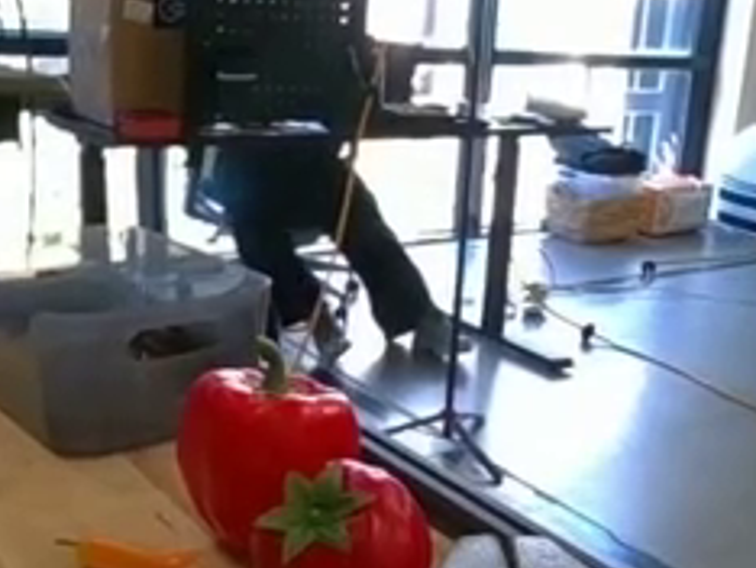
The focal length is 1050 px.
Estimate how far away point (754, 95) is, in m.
5.254
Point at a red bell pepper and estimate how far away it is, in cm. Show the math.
Pixel: (269, 427)
Opposite edges: (191, 495), (317, 384)
Size in pixels = √((317 - 191)² + (495 - 384)²) = 168 px
True size ≈ 7.7 cm
Distance = focal length · true size / size in pixels = 1050 · 7.7 / 168 = 48.1 cm
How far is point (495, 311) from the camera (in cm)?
359.2
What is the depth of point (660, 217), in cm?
519.3
